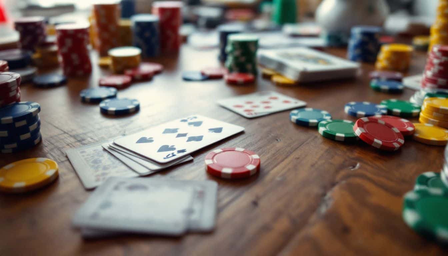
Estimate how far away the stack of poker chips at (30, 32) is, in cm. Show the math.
Opposite edges: (32, 16), (32, 51)
True size ≈ 4.9 cm
Size in pixels = 51 − 16 = 35 px
Focal length ≈ 400 px
Depth = focal length × true size / size in pixels = 400 × 4.9 / 35 = 56.0 cm
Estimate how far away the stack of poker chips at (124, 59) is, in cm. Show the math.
Opposite edges: (108, 55), (141, 55)
True size ≈ 4.4 cm
Size in pixels = 141 − 108 = 33 px
Depth = focal length × true size / size in pixels = 400 × 4.4 / 33 = 53.3 cm
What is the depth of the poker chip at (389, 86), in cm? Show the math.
Opposite edges: (369, 84), (404, 87)
True size ≈ 4.0 cm
Size in pixels = √((404 − 369)² + (87 − 84)²) = 35 px
Depth = focal length × true size / size in pixels = 400 × 4.0 / 35 = 45.7 cm
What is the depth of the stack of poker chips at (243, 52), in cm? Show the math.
Opposite edges: (241, 34), (241, 72)
True size ≈ 5.0 cm
Size in pixels = 72 − 34 = 38 px
Depth = focal length × true size / size in pixels = 400 × 5.0 / 38 = 52.6 cm
